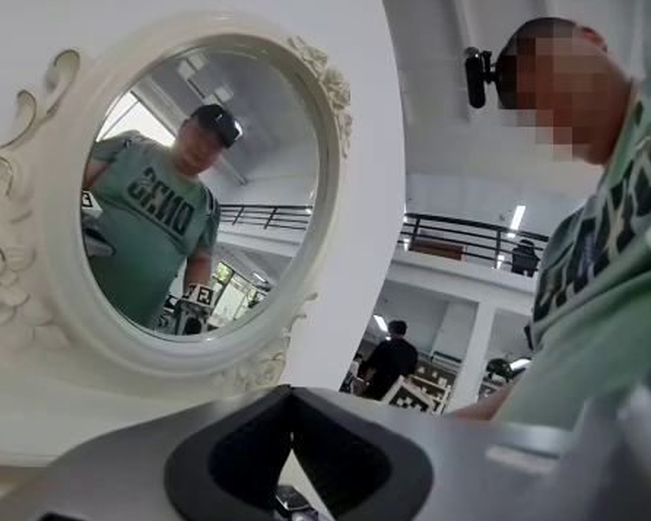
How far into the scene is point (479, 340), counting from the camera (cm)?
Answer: Roughly 251.6 centimetres.
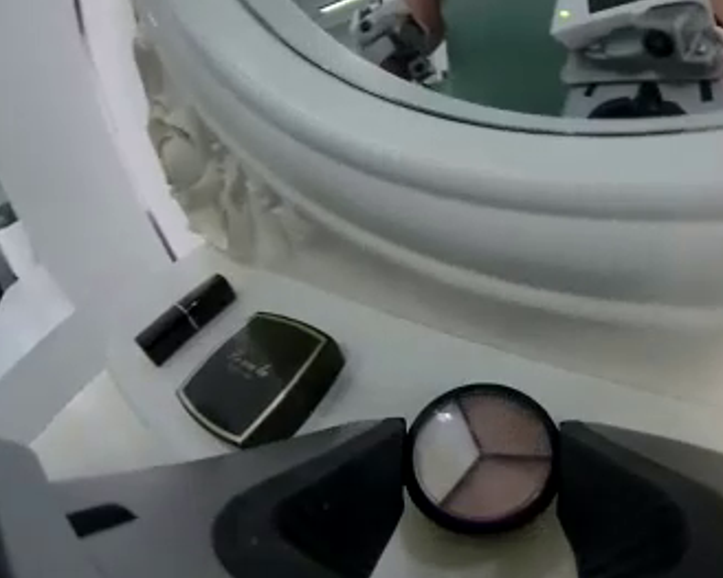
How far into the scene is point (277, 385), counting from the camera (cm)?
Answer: Roughly 15.6 centimetres.
